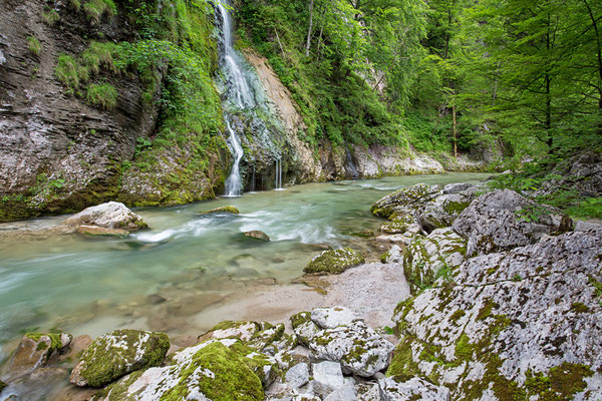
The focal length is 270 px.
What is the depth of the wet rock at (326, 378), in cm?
194.3
